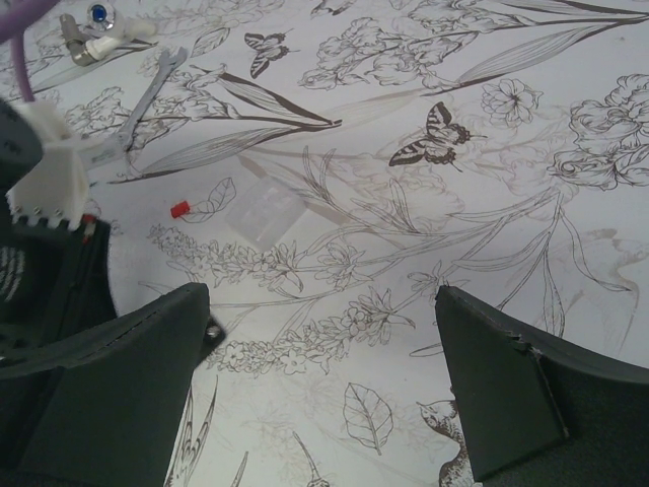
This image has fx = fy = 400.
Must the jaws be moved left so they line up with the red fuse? Yes.
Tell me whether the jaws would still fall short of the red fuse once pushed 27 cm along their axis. No.
